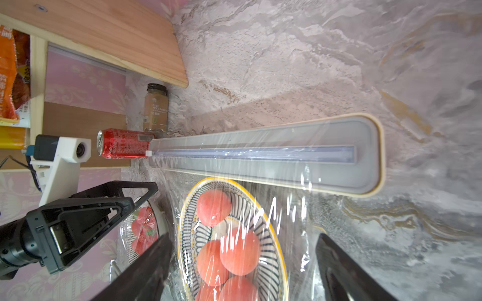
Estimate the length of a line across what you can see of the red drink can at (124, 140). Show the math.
Real span: about 6.2 cm
Opposite edges: (123, 158), (126, 130)
Apparent span = sqrt((126 - 123)^2 + (158 - 130)^2) = 28 px
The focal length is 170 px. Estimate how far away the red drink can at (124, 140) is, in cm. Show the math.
Depth = focal length * real span / apparent span = 170 * 6.2 / 28 = 37.6 cm
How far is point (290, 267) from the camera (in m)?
0.199
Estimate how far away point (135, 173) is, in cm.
54.9
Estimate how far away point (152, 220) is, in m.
0.357
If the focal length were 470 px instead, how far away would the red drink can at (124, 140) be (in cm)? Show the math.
Depth = focal length * real span / apparent span = 470 * 6.2 / 28 = 104.1 cm
